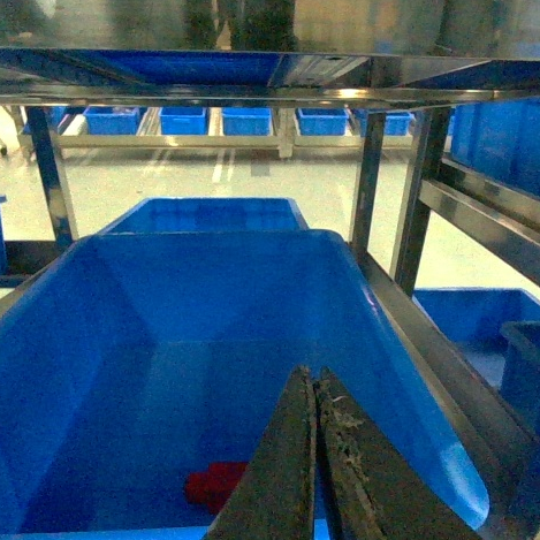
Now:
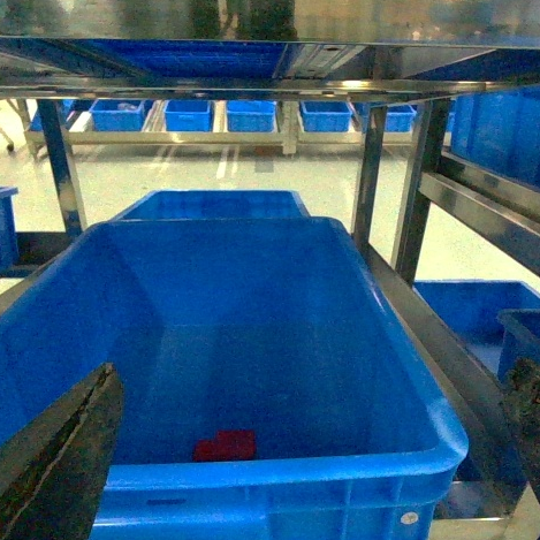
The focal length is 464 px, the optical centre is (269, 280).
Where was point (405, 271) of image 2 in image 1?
[405, 281]
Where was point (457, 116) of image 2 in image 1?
[457, 122]
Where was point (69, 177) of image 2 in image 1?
[59, 184]
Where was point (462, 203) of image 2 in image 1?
[463, 212]
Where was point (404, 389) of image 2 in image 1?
[414, 430]
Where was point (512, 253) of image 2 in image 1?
[519, 267]
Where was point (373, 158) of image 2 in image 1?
[372, 164]
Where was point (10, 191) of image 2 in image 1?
out of view
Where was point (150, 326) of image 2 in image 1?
[141, 343]
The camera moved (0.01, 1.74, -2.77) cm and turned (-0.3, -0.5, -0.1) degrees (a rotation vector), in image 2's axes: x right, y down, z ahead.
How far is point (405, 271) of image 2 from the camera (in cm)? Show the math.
Match in image 1: (405, 281)
Lens distortion: small
With the camera's turn undone = (405, 281) rotated by (0.3, 0.5, 0.1) degrees = (409, 279)
Shift in y = 279 - 271 = 8 px, too small to triangulate
Depth by eye ~ 105.8 cm
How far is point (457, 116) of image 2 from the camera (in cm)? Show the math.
Match in image 1: (457, 122)
Lens distortion: small
With the camera's turn undone = (457, 122) rotated by (0.3, 0.5, 0.1) degrees = (462, 119)
Shift in x = 462 - 457 = 5 px, too small to triangulate
Depth by eye ~ 98.8 cm
